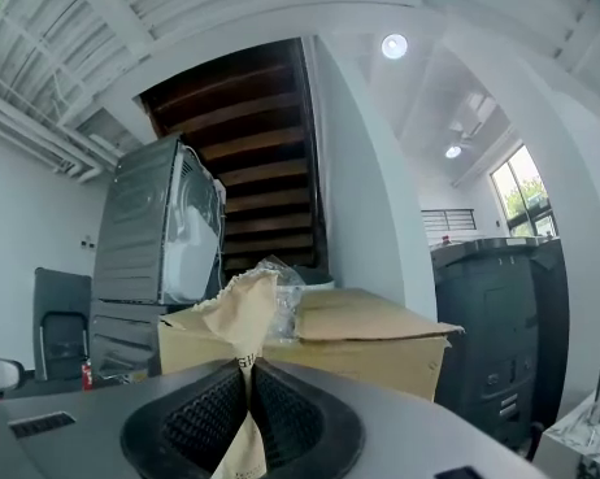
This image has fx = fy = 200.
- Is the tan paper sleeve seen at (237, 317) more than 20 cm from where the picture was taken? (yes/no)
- no
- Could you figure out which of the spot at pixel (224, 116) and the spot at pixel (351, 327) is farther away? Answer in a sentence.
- Looking at the spot at pixel (224, 116) and the spot at pixel (351, 327), the one further back is the spot at pixel (224, 116).
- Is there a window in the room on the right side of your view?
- Yes, there is a window over on the right.
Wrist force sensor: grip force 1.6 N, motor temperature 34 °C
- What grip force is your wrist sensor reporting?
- The reported grip force is 1.6 N.
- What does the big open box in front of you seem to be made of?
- Brown cardboard
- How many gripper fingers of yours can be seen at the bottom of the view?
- Two of my gripper fingers are visible.
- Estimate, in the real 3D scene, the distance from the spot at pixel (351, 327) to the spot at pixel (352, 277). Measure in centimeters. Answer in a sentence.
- The distance of the spot at pixel (351, 327) from the spot at pixel (352, 277) is about 83.5 cm.
